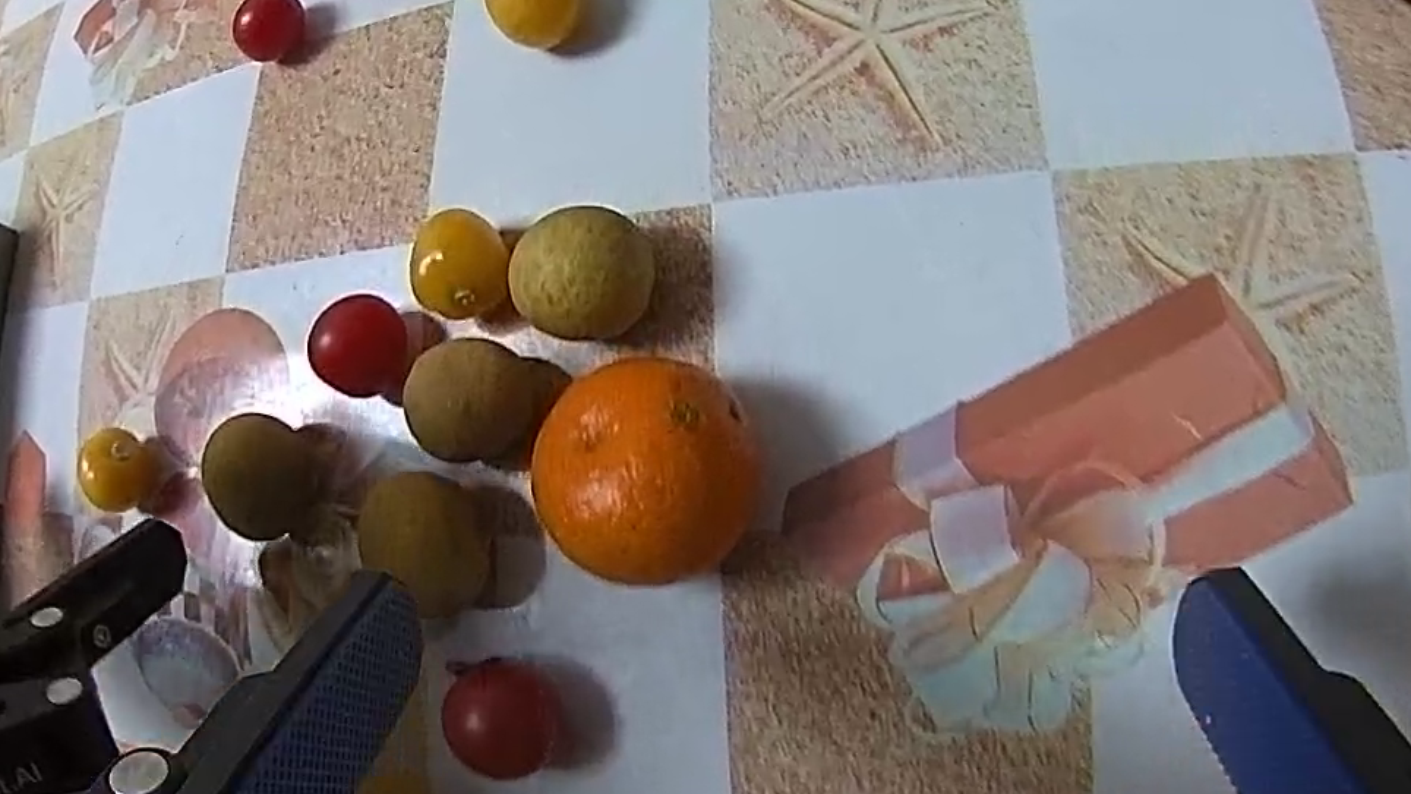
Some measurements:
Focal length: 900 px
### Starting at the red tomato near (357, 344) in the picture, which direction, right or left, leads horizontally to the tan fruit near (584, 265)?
Right.

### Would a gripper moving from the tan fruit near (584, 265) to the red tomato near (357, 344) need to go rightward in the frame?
No.

